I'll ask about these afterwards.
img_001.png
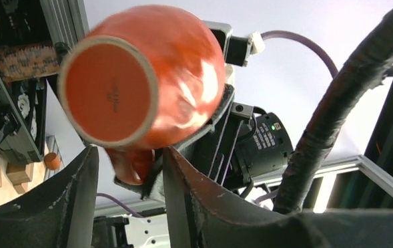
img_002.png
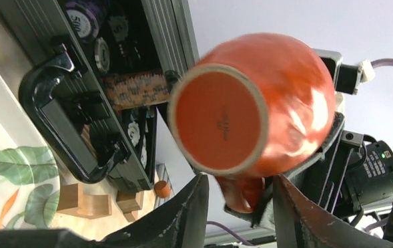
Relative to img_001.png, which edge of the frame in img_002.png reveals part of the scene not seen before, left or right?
left

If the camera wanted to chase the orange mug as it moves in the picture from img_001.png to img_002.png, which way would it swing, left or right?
right

